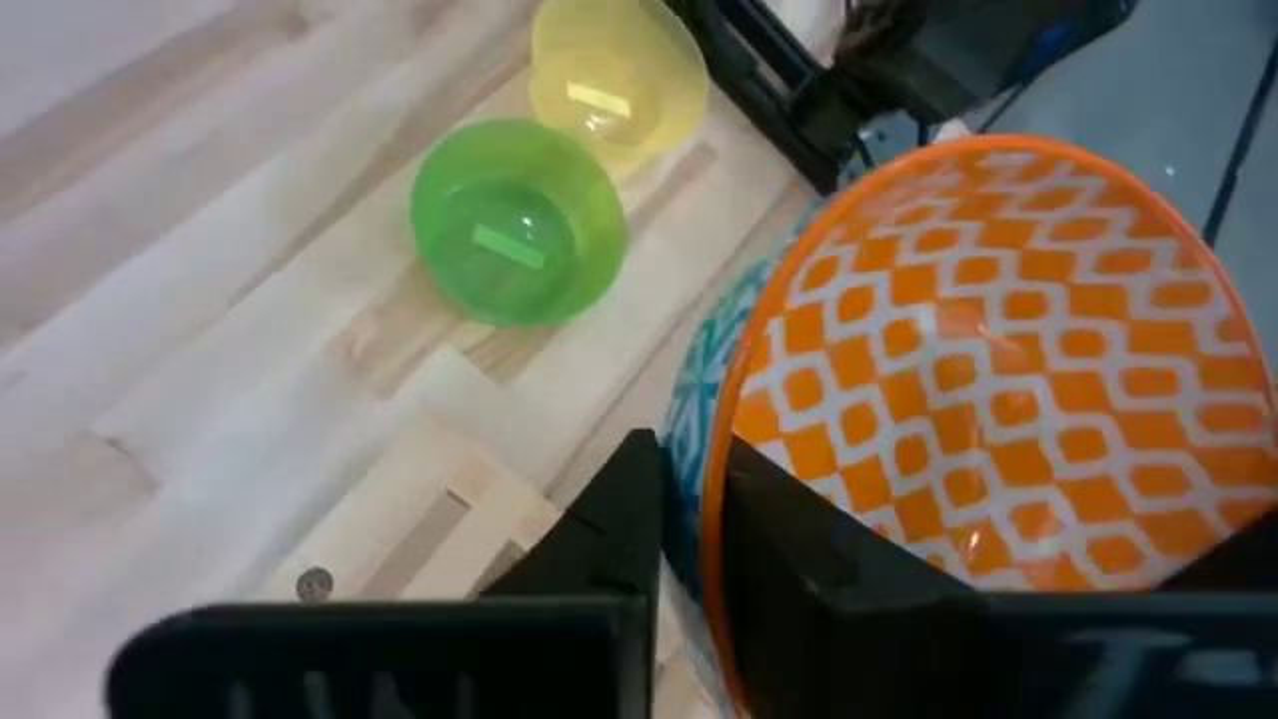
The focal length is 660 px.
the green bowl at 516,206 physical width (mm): 119
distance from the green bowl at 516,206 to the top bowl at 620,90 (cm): 10.9
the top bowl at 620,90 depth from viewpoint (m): 0.432
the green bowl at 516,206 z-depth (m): 0.401
